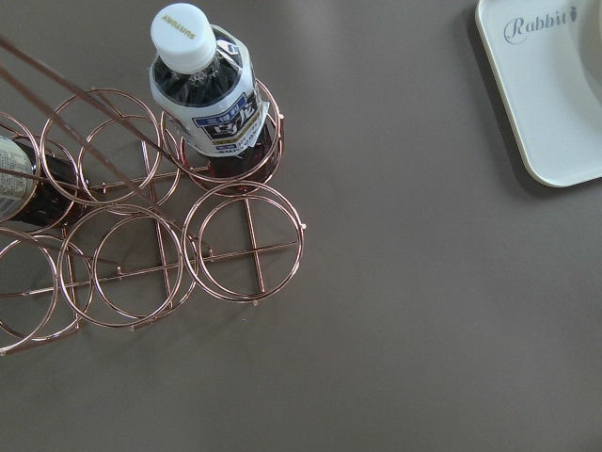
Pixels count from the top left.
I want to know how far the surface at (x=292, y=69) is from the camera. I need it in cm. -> 44.5 centimetres
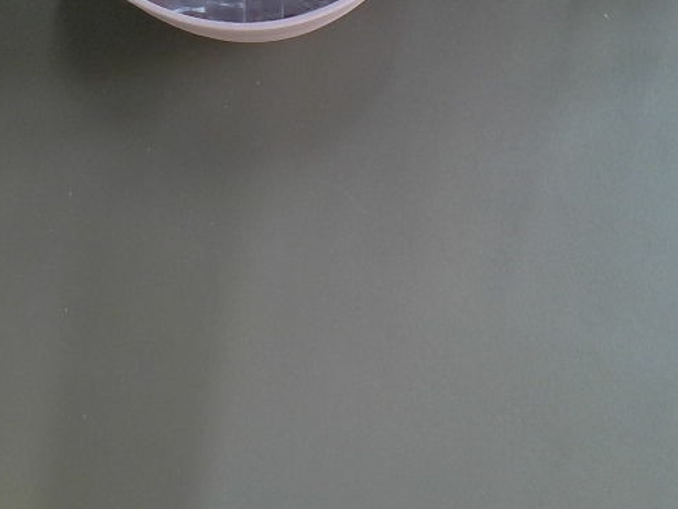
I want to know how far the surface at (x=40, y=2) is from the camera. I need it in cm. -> 37.6 centimetres
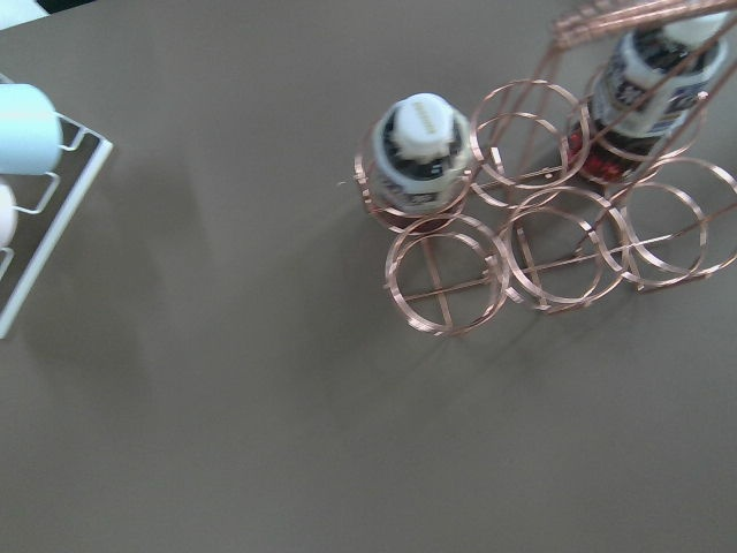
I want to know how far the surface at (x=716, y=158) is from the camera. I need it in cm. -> 50.0 centimetres
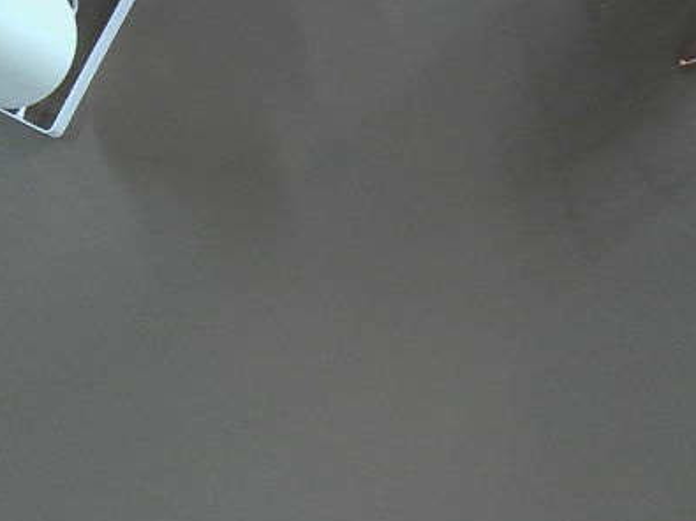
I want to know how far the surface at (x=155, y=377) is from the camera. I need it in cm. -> 50.2 centimetres
